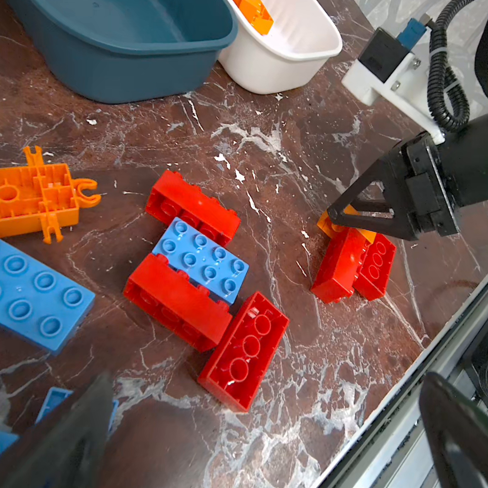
Is the red brick at pixel (244, 347) leftward or rightward of the gripper?
Left
Looking down the gripper's axis, how far ahead of the tips is the red brick at pixel (244, 347) in meters?
Roughly 0.087 m
Looking at the image, how far left or right of the fingertips is the blue brick at pixel (202, 259) in meters?
Left 0.041 m
Compute the distance along the gripper's forward axis from the finger tips to the blue brick at pixel (202, 259). Give it in meters.
Roughly 0.119 m
